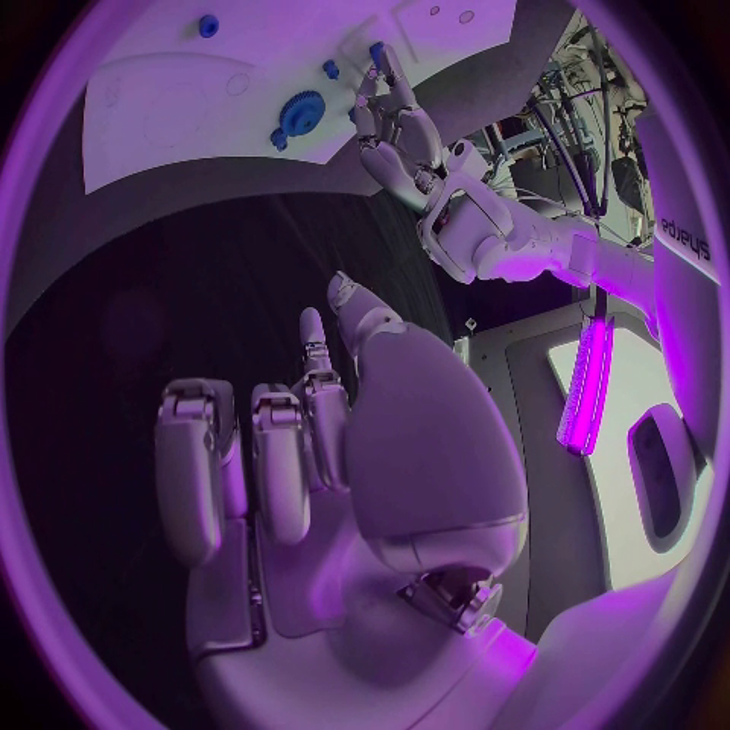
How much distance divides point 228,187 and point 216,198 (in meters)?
0.024

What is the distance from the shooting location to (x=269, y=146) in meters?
0.210

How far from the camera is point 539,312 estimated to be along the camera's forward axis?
2.100m

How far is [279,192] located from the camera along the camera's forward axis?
347 millimetres

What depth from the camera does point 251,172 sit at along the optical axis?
239mm

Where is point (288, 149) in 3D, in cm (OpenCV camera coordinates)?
(-11.2, -26.9, 24.0)

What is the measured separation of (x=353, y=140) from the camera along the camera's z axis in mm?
310

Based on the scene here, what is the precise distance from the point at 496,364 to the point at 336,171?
2587mm

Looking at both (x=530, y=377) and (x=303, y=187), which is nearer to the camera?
(x=303, y=187)

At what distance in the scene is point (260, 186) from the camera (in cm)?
28.8

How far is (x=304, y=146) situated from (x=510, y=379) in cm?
260.5

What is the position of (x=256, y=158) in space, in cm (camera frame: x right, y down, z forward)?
(-15.1, -24.0, 21.7)

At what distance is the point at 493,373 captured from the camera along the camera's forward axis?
7.270 feet

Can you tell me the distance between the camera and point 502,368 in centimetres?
216.2

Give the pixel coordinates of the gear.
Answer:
[298, 111]

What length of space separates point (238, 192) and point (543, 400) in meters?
2.628
